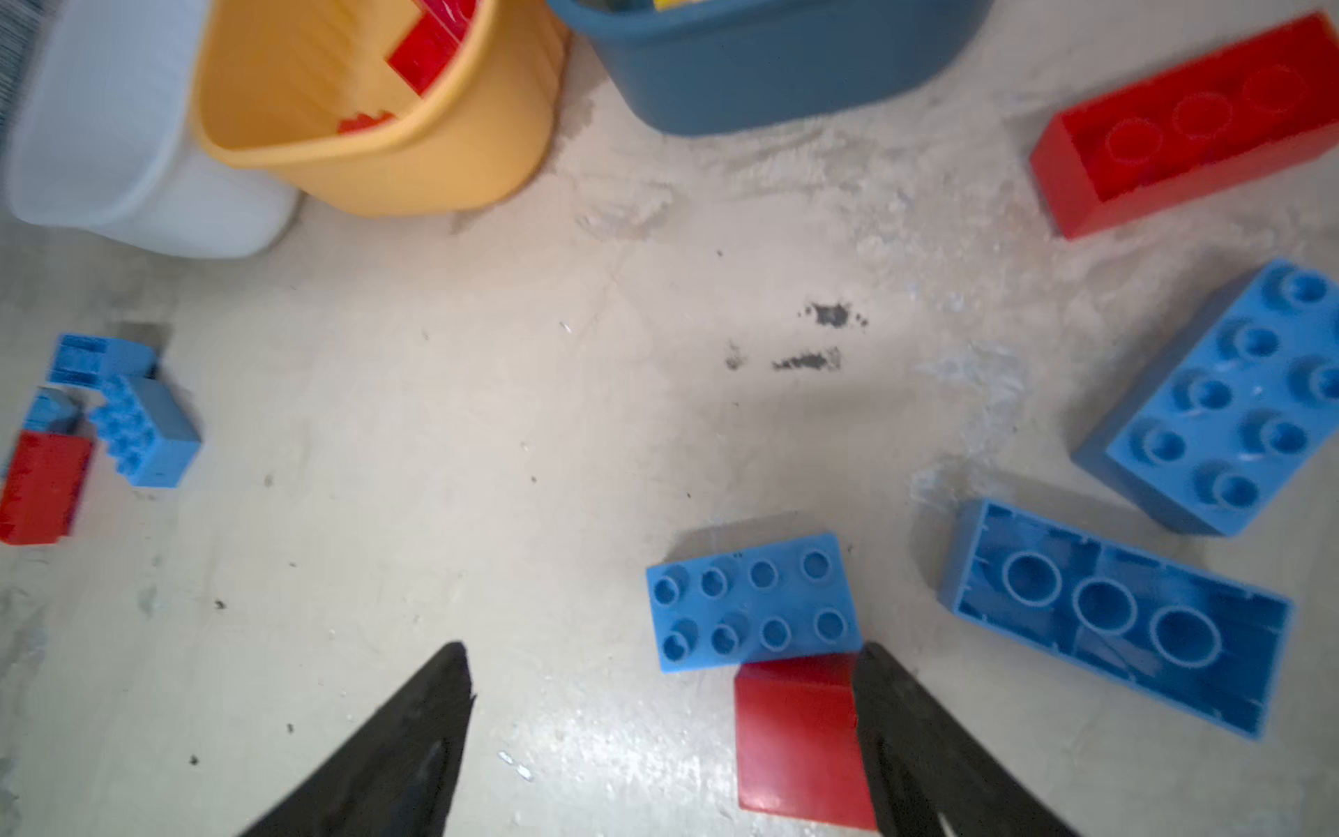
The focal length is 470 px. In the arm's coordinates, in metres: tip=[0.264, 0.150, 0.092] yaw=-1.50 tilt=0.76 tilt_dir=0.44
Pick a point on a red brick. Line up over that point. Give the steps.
Red brick: pixel (797, 740)
Where the gripper would land: (717, 627)
Offset right in the picture ≈ 0.023 m
Offset up in the picture ≈ -0.024 m
Picture right, in the arm's axes = (cos(yaw), sin(yaw)) = (cos(-1.50), sin(-1.50)) = (0.071, -0.997)
Picture up, in the arm's axes = (-sin(yaw), cos(yaw)) = (0.997, 0.071)
Move = offset right × picture right + offset up × picture up = 0.023 × (0.071, -0.997) + (-0.024) × (0.997, 0.071) = (-0.022, -0.025) m
New position = tip + move = (0.264, 0.150) + (-0.022, -0.025) = (0.242, 0.125) m
Distance to move = √((-0.022)² + (-0.025)²) = 0.033 m
Already lined up (within 0.02 m)? 0.033 ≥ 0.02, so no
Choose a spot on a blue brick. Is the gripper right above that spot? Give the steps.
Blue brick: pixel (754, 602)
Where the gripper would land: (717, 627)
Offset right in the picture ≈ 0.012 m
Offset up in the picture ≈ 0.007 m
Picture right, in the arm's axes = (cos(yaw), sin(yaw)) = (cos(-1.50), sin(-1.50)) = (0.071, -0.997)
Picture up, in the arm's axes = (-sin(yaw), cos(yaw)) = (0.997, 0.071)
Move = offset right × picture right + offset up × picture up = 0.012 × (0.071, -0.997) + 0.007 × (0.997, 0.071) = (0.008, -0.011) m
New position = tip + move = (0.264, 0.150) + (0.008, -0.011) = (0.272, 0.139) m
Distance to move = √(0.008² + (-0.011)²) = 0.014 m
Lined up (within 0.02 m)? 0.014 < 0.02, so yes
